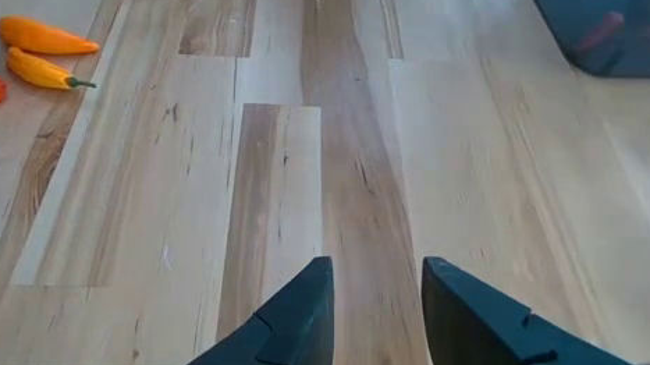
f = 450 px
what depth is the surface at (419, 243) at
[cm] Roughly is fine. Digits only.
22

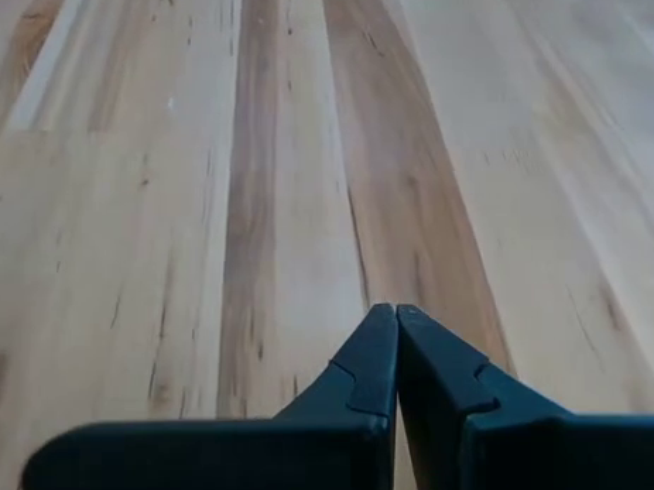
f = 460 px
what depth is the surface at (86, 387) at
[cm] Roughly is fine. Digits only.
13

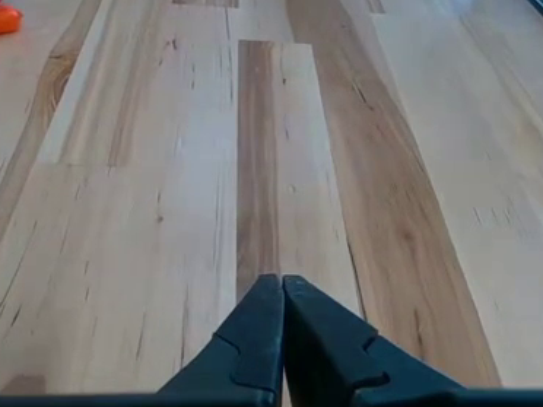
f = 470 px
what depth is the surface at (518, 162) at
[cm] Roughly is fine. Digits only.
24

